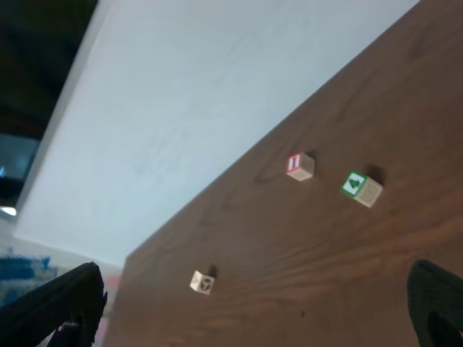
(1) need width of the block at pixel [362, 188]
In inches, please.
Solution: Around 1.1 inches.
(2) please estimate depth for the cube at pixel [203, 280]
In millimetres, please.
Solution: Around 556 millimetres.
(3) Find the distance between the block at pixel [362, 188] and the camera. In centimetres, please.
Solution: Around 35.3 centimetres.
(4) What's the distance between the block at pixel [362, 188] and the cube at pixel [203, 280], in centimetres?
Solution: Around 34.2 centimetres.
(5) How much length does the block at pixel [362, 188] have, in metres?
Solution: Around 0.041 metres.
